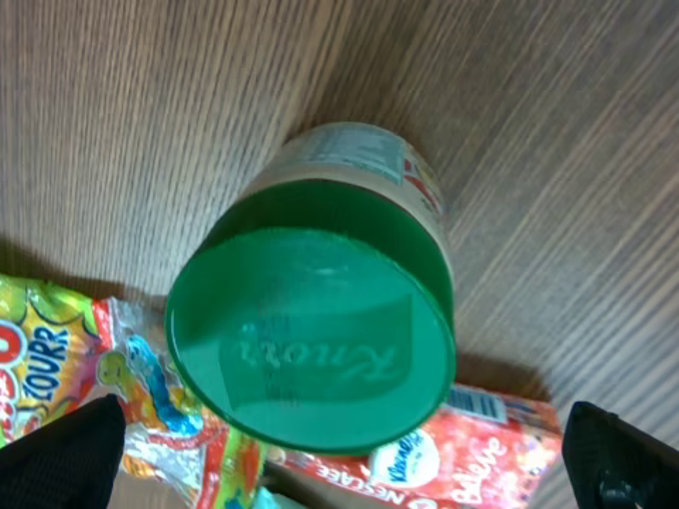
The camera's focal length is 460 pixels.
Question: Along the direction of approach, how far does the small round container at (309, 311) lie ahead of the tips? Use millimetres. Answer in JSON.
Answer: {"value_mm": 9}

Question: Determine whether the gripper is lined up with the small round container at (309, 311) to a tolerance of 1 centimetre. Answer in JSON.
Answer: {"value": false}

